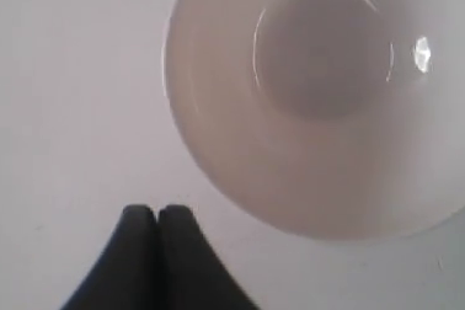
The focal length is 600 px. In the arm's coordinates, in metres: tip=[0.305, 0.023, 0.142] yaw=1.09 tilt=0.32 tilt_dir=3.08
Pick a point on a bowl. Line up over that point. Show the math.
Bowl: pixel (354, 53)
Going straight down, the gripper lands at: (194, 145)
Error right in the image ≈ 0.062 m
Error up in the image ≈ 0.038 m
Image right, in the arm's axes = (cos(yaw), sin(yaw)) = (cos(1.09), sin(1.09)) = (0.462, 0.887)
Image up, in the arm's axes = (-sin(yaw), cos(yaw)) = (-0.887, 0.462)
Move = error right × image right + error up × image up = 0.062 × (0.462, 0.887) + 0.038 × (-0.887, 0.462) = (-0.005, 0.073) m
Target = tip + move = (0.305, 0.023) + (-0.005, 0.073) = (0.300, 0.096) m
Length of the move = √((-0.005)² + 0.073²) = 0.073 m
Lined up already (within 0.02 m)? 0.073 ≥ 0.02, so no
